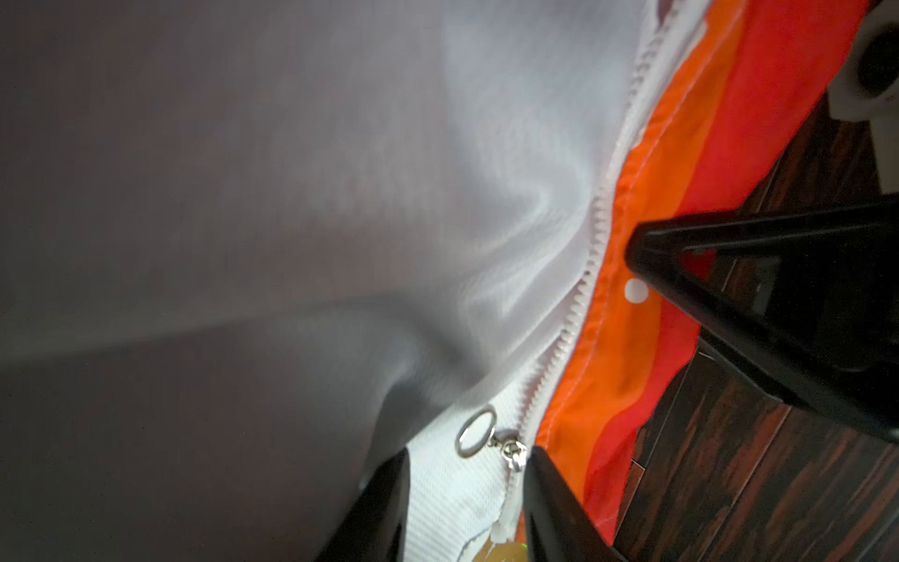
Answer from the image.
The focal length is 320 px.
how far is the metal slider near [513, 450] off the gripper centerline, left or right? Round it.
My estimate is 2 centimeters to the right.

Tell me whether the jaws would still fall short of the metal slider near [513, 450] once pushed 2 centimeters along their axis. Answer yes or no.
Yes

